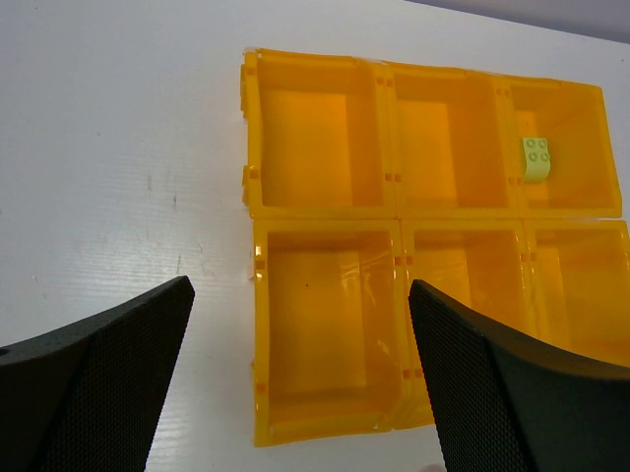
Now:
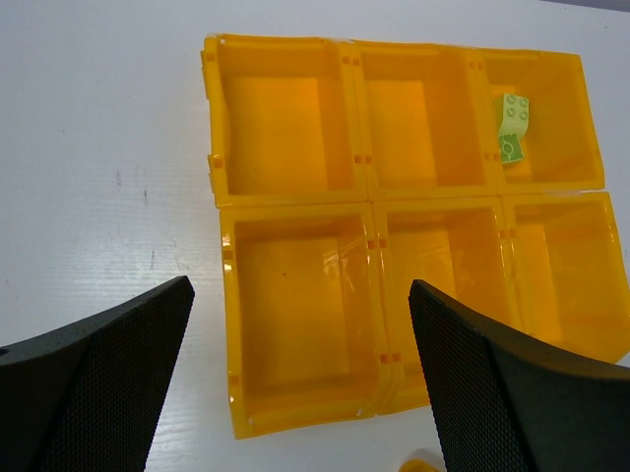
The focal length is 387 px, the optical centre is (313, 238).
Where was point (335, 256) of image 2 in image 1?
[356, 269]
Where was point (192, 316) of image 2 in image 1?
[215, 322]
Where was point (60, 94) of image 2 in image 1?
[98, 98]
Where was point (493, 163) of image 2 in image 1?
[516, 187]
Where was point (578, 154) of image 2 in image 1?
[597, 182]
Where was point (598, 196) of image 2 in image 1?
[615, 224]
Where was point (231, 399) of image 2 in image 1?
[257, 407]
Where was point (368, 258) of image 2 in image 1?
[394, 273]
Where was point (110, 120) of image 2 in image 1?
[145, 125]
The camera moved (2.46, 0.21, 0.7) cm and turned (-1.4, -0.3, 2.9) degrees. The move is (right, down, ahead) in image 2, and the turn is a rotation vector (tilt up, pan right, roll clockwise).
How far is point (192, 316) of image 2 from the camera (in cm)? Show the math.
Match in image 1: (215, 322)
Lens distortion: small
Corrected for the turn = (215, 322) rotated by (1.4, 0.3, -2.9) degrees = (222, 317)
Disparity in x = 222 - 192 = 30 px
Pixels from centre = 222 - 313 = -91 px
Depth = (focal length · move right - pixels from centre · move ahead) / disparity = (387 · 2.46 - (-91) · 0.7) / 30 = (952.02 - (-63.7)) / 30 = 1015.72 / 30 = 33.9 cm
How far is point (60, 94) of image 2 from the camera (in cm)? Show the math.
Match in image 1: (98, 98)
Lens distortion: small
Corrected for the turn = (98, 98) rotated by (1.4, 0.3, -2.9) degrees = (92, 99)
Disparity in x = 92 - 60 = 32 px
Pixels from centre = 92 - 313 = -221 px
Depth = (focal length · move right - pixels from centre · move ahead) / disparity = (387 · 2.46 - (-221) · 0.7) / 32 = (952.02 - (-154.7)) / 32 = 1106.72 / 32 = 34.6 cm
